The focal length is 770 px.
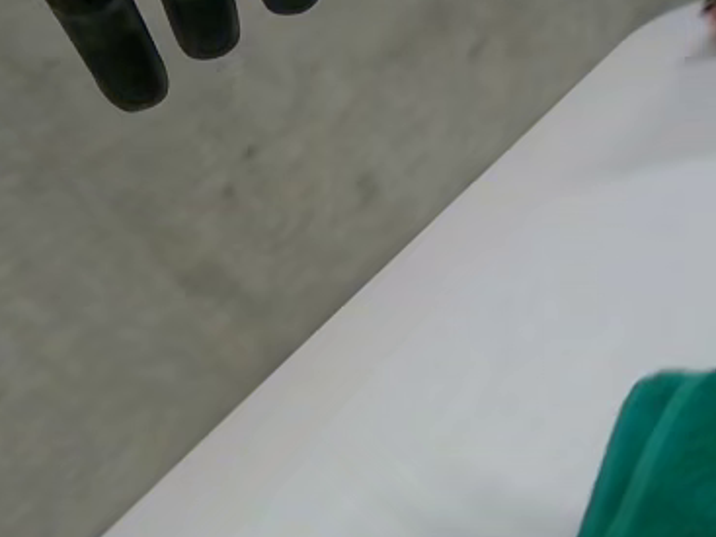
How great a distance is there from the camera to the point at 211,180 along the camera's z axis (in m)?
0.701

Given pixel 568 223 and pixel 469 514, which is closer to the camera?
pixel 469 514

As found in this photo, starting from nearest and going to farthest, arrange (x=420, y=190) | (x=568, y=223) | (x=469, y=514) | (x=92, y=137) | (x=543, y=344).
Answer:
(x=469, y=514) < (x=543, y=344) < (x=568, y=223) < (x=92, y=137) < (x=420, y=190)

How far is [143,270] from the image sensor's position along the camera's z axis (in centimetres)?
67.6

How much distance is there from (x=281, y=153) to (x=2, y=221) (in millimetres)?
240

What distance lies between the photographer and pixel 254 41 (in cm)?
71.8

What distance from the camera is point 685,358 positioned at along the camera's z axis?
350mm

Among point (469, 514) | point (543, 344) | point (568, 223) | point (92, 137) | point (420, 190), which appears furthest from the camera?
point (420, 190)

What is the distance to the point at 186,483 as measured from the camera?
24.85 inches

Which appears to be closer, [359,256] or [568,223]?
[568,223]

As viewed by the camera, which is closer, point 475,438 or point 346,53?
point 475,438

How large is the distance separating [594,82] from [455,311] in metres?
0.418

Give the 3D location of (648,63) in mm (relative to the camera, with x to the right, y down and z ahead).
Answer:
(301, -213, 768)

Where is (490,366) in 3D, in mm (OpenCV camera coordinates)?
(81, 59, 461)

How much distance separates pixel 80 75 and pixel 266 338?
0.274 metres

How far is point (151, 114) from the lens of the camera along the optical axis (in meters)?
0.678

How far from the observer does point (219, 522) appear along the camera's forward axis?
1.724 feet

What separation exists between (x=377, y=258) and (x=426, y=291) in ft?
0.480

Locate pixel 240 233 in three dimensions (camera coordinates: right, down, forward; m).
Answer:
(-0.105, -0.032, 0.713)

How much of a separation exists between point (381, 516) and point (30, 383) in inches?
14.23

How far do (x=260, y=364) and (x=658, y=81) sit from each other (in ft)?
1.505

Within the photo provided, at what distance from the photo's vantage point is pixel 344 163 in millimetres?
756

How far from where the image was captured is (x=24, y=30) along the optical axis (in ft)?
2.091
